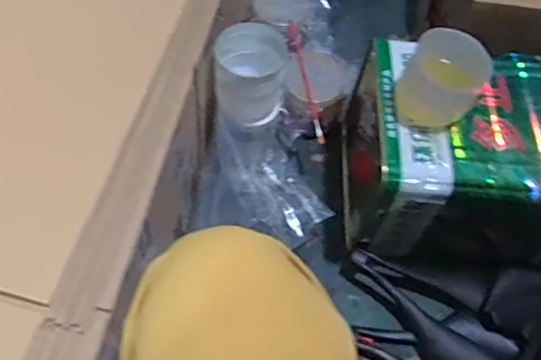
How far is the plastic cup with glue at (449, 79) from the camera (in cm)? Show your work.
Edge pixels: (467, 34), (418, 129)
Physical size ~ 13.3 cm
Size in pixels = sqrt((467 - 418)**2 + (129 - 34)**2) = 107 px
Focal length ~ 580 px
Distance from the camera = focal length * physical size / size in pixels = 580 * 13.3 / 107 = 72.1 cm
